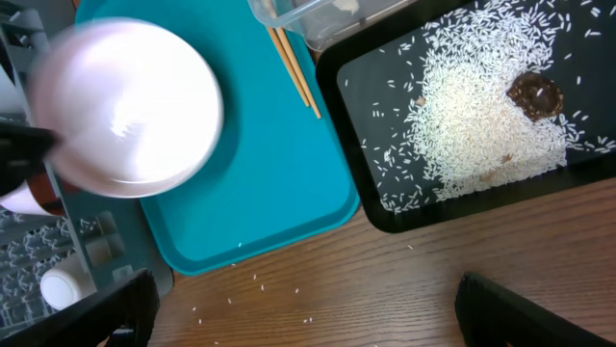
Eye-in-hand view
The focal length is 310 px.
> Does the end effector have to travel left to line up with the brown scrap @ <536, 93>? (Y/N)
N
> Distance the end effector must still advance to come level with the brown scrap @ <536, 93>?
Still 0.189 m.
> What vertical correction in the tool frame aligns the tool tip with the brown scrap @ <536, 93>?
Roughly 0.024 m up.
> Lateral shift needed to align the end effector with the black tray @ <386, 217>?
My estimate is 0.084 m right.
> Would moving the gripper 0.09 m in its pointing direction leave it still before the black tray @ <386, 217>? (Y/N)
Y
